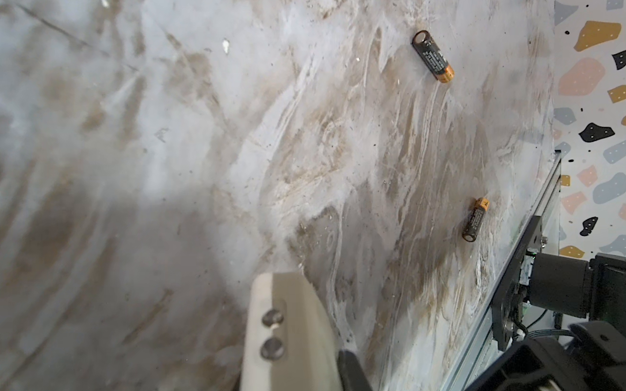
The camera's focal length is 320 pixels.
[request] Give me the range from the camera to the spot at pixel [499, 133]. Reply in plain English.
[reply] The spot at pixel [499, 133] is at a depth of 33.9 cm.
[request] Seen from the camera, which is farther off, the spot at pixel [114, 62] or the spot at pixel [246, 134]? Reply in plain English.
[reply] Of the spot at pixel [114, 62] and the spot at pixel [246, 134], the more remote from the camera is the spot at pixel [246, 134].
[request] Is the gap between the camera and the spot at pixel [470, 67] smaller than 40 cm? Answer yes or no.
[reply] Yes.
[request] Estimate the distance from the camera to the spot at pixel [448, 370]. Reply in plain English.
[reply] The camera sees the spot at pixel [448, 370] at a depth of 28.4 cm.
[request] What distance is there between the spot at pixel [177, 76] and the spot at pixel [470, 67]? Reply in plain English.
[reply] The segment joining the spot at pixel [177, 76] and the spot at pixel [470, 67] has a length of 25.1 cm.
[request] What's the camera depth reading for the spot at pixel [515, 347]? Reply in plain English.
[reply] The spot at pixel [515, 347] is at a depth of 13.3 cm.
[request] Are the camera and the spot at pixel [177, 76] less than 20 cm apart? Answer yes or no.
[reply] Yes.
